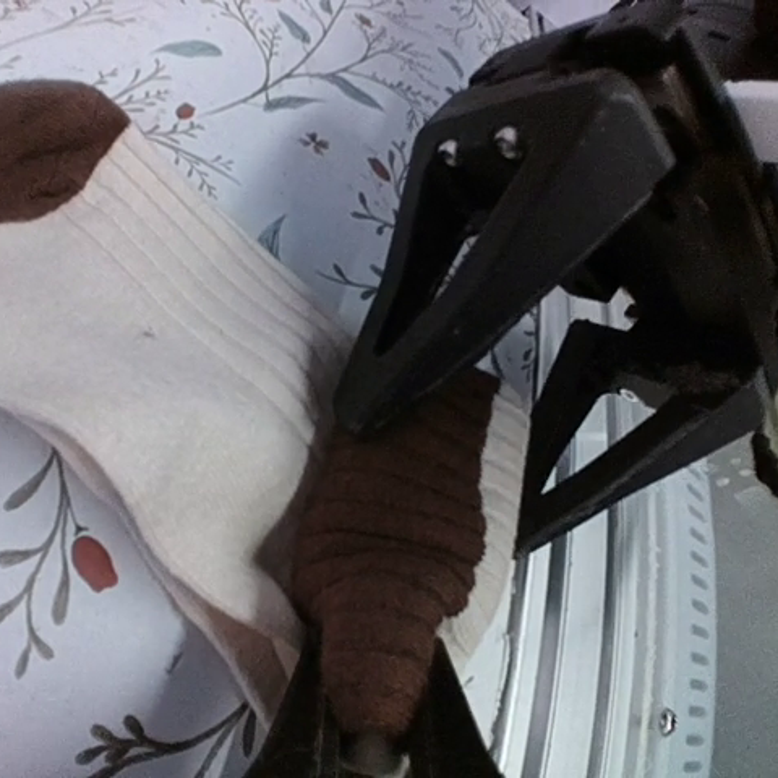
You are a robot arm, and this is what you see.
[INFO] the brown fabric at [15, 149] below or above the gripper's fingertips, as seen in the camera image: above
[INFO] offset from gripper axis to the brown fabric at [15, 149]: left by 2.8 inches, up by 3.6 inches
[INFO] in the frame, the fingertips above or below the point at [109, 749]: above
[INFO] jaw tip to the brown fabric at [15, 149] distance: 4.8 inches
